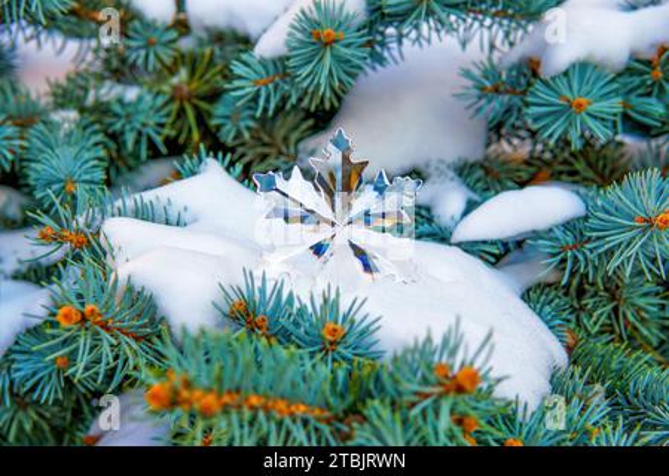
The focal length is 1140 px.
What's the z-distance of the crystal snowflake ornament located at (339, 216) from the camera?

Approx. 0.481 m.

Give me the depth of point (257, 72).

Approx. 0.563 m.

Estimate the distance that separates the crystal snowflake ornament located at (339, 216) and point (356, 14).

Approx. 0.115 m.

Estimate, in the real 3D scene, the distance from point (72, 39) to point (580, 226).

Approx. 0.300 m.

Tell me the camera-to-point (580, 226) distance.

Approx. 0.524 m.

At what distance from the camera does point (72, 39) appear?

Approx. 0.634 m.

